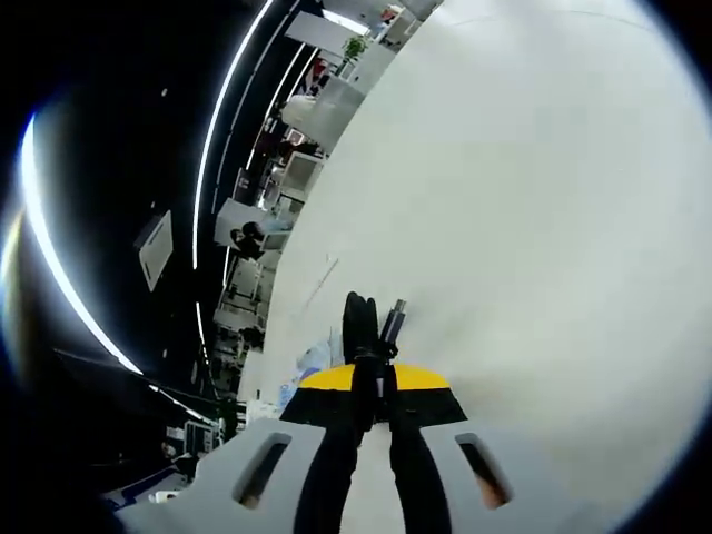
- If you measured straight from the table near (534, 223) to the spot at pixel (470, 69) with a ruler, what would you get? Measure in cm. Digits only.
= 21.9
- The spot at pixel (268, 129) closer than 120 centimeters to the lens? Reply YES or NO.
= NO
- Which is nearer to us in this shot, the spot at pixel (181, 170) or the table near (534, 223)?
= table near (534, 223)
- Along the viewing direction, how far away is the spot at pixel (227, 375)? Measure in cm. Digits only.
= 412.7
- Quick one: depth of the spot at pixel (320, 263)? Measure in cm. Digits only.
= 43.3
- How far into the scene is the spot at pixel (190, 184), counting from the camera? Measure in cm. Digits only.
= 312.4
